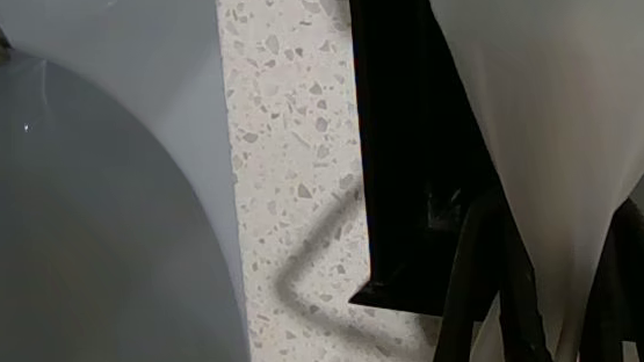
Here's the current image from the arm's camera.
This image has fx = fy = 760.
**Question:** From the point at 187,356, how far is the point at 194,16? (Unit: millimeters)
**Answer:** 655

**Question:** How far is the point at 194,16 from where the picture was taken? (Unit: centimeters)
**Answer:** 52

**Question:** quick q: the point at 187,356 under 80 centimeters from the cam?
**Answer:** no

